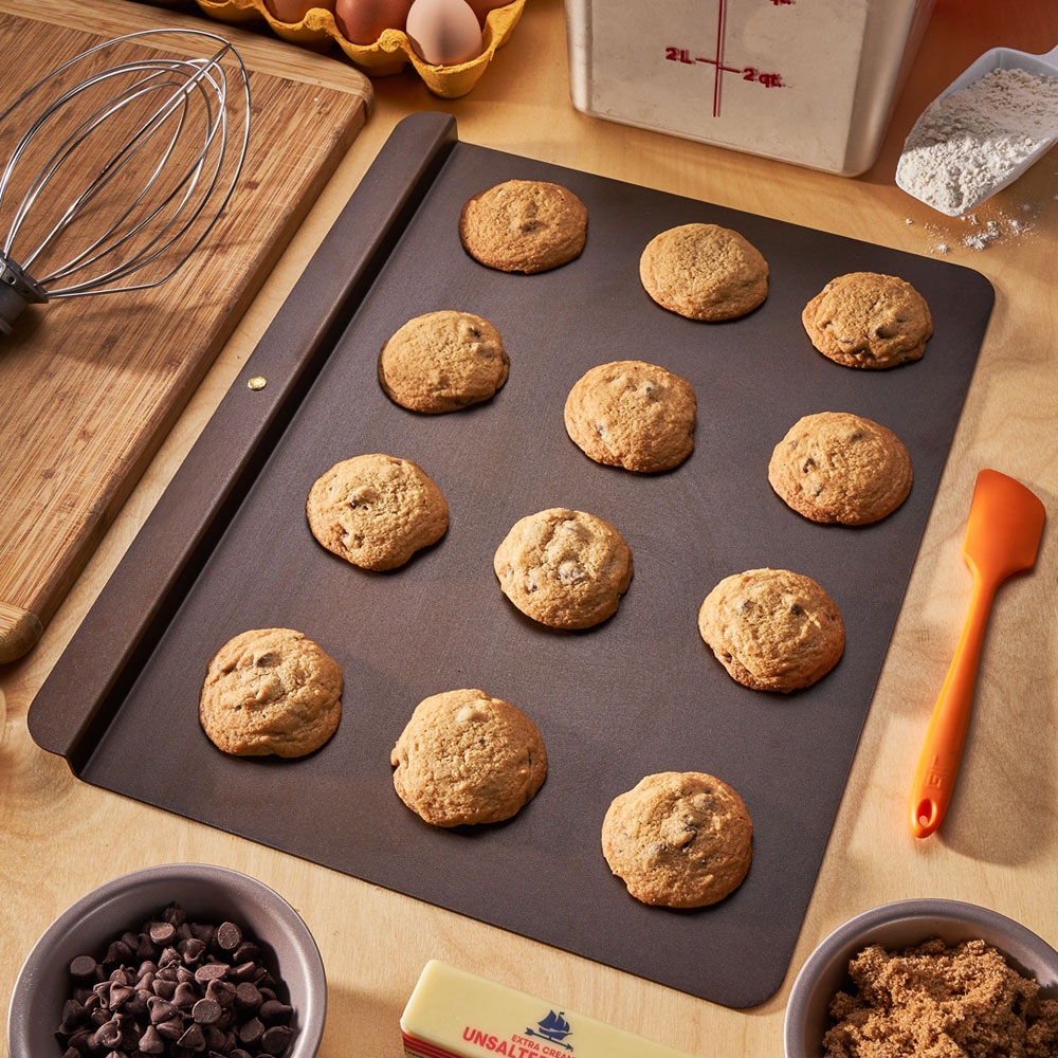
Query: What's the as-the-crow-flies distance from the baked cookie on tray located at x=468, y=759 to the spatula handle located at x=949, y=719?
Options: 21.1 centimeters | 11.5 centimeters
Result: 21.1 centimeters
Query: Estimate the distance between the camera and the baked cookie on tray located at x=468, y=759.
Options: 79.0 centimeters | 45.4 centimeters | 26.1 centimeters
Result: 79.0 centimeters
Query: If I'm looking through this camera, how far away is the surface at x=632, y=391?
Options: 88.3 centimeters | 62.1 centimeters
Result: 88.3 centimeters
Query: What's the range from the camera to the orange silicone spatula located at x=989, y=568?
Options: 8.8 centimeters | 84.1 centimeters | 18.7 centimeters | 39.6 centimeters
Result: 84.1 centimeters
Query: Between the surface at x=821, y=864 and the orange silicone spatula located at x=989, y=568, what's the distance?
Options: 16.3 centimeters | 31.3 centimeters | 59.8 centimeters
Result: 16.3 centimeters
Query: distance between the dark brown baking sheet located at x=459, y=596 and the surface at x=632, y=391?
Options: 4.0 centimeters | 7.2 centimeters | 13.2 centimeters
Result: 13.2 centimeters
